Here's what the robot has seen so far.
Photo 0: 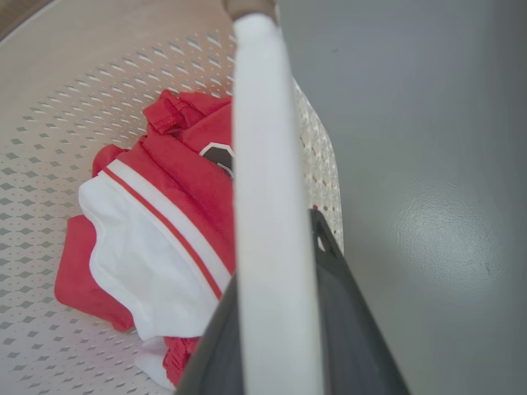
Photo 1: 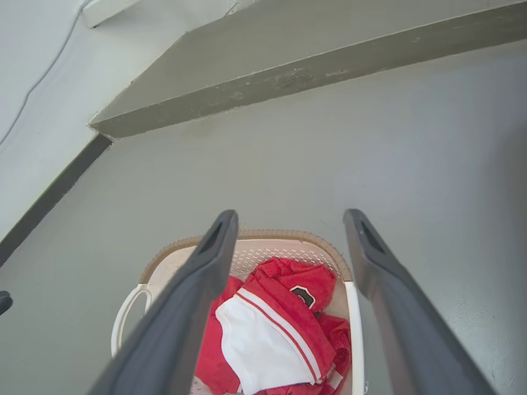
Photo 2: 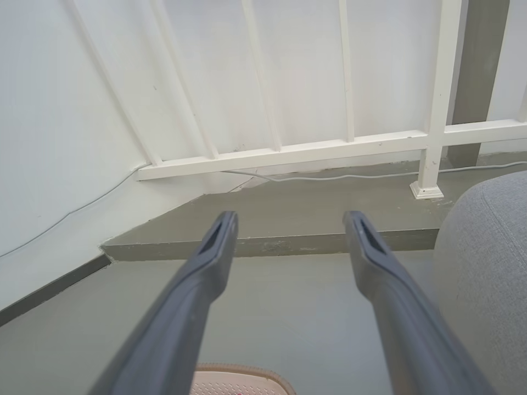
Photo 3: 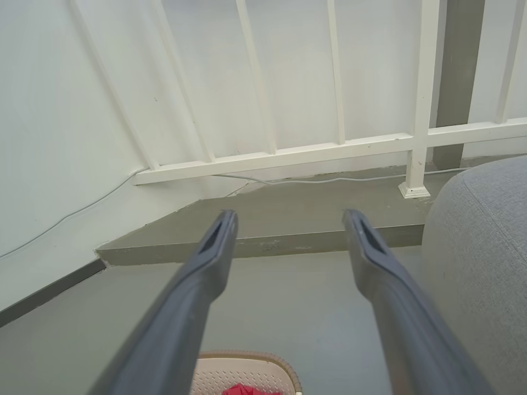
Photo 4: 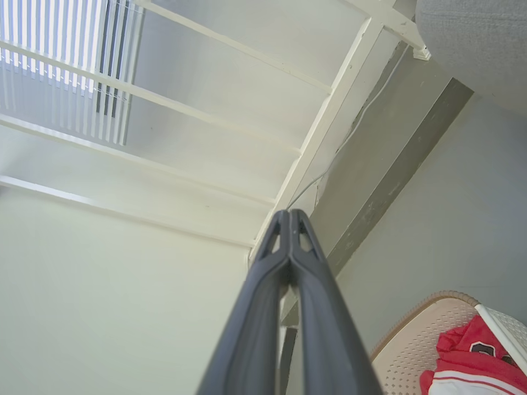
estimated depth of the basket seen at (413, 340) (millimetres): 433
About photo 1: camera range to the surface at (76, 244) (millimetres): 718
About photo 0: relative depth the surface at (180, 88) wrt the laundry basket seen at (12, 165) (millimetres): -30
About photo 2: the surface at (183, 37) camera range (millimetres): 822
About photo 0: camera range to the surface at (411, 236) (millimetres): 237
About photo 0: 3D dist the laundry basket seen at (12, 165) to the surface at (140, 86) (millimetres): 127
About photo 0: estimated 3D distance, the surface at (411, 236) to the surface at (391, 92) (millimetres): 140
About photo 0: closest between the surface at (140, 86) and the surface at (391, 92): surface at (140, 86)
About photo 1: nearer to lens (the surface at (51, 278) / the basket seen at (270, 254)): basket seen at (270, 254)
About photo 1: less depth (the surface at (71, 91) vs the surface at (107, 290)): surface at (107, 290)
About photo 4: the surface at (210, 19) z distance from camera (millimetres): 805
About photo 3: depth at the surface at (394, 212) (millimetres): 712
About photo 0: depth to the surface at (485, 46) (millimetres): 224
